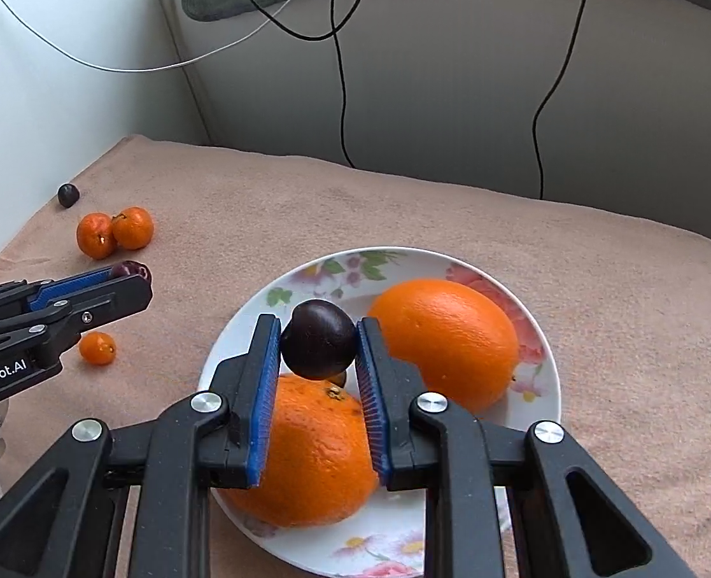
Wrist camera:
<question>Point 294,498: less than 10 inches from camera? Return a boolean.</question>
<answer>true</answer>
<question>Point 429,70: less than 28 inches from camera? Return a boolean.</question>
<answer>true</answer>
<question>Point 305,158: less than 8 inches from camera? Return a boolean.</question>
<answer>false</answer>
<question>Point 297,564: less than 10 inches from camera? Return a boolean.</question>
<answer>true</answer>
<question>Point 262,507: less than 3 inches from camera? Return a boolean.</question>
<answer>false</answer>
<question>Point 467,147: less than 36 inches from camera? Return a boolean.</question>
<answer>true</answer>
